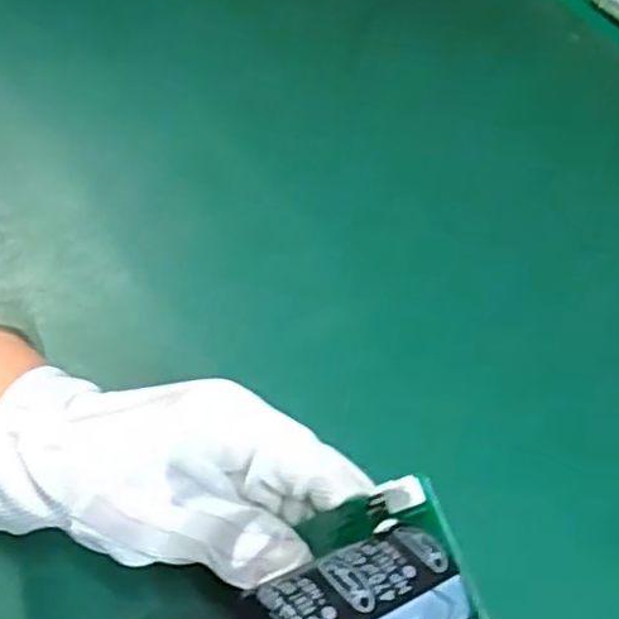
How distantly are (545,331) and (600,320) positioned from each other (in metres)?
0.033

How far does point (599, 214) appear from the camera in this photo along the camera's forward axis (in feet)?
1.536

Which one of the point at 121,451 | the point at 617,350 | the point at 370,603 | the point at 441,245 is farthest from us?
the point at 441,245

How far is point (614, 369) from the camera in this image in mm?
415

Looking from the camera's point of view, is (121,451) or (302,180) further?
(302,180)

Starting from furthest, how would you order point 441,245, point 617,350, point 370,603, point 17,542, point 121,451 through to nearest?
1. point 441,245
2. point 617,350
3. point 17,542
4. point 121,451
5. point 370,603

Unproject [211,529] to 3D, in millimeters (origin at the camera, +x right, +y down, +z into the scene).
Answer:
(-32, 72, 247)

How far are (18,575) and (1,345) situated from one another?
0.093 m

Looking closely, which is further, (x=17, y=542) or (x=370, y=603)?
(x=17, y=542)

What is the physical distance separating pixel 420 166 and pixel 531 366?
0.147 meters

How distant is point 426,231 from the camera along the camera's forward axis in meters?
0.470

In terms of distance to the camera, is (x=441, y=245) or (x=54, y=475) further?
(x=441, y=245)

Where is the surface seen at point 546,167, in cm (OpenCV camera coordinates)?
(15.4, -9.3, 48.3)

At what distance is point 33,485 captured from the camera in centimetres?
25.5

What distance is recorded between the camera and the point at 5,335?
0.301m

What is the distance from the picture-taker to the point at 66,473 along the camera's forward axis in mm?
250

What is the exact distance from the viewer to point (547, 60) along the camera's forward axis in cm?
51.0

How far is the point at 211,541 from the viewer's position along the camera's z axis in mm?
246

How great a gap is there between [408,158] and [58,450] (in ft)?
1.010

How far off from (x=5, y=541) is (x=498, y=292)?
297 millimetres

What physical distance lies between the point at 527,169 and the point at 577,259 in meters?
0.069

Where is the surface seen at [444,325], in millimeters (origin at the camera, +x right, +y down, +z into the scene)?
(80, 9, 446)

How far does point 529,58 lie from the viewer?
0.510m
